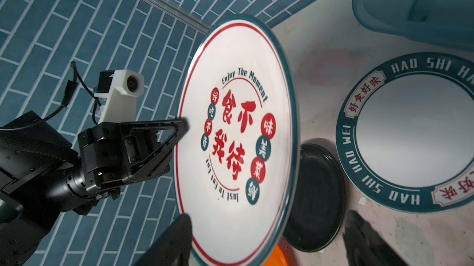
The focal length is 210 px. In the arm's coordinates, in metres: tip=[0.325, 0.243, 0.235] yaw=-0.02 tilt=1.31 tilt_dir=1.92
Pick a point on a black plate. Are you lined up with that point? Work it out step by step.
Black plate: pixel (313, 225)
Spot straight below the gripper: (443, 247)
Error right in the picture ~ -0.154 m
Error up in the picture ~ 0.037 m
Picture right, in the arm's axes = (cos(yaw), sin(yaw)) = (cos(-0.02), sin(-0.02)) = (1.000, -0.020)
Picture up, in the arm's axes = (-sin(yaw), cos(yaw)) = (0.020, 1.000)
Move = error right * picture right + error up * picture up = -0.154 * (1.000, -0.020) + 0.037 * (0.020, 1.000) = (-0.153, 0.040) m
New position = tip + move = (0.325, 0.243) + (-0.153, 0.040) = (0.172, 0.283) m
Distance to move = sqrt((-0.153)**2 + 0.040**2) = 0.158 m
Lined up (within 0.02 m)? 0.158 >= 0.02, so no
